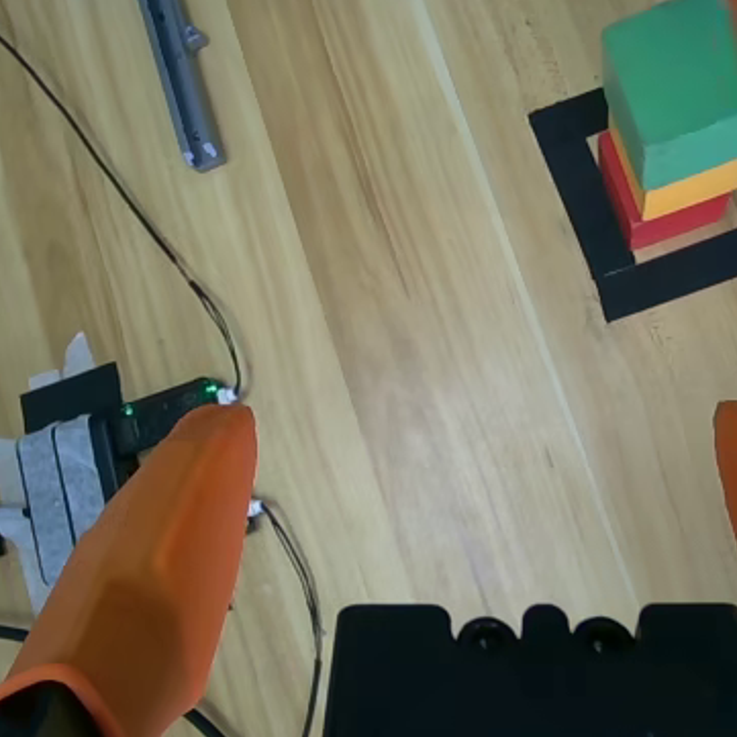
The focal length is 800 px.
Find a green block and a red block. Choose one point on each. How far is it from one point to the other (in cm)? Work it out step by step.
Green block: pixel (674, 78), depth ≈ 22.9 cm
Red block: pixel (644, 231), depth ≈ 32.2 cm
Difference in the image plane ≈ 2.9 cm
Depth difference = 32.2 - 22.9 = 9.3 cm
Straight-line distance = sqrt(difference in the image plane^2 + depth difference^2) = sqrt(2.9^2 + 9.3^2) = 9.7 cm
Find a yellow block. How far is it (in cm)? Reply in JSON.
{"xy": [684, 194], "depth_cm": 28.2}
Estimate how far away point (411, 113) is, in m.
0.371
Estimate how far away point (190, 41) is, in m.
0.389
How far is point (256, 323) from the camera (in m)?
0.377
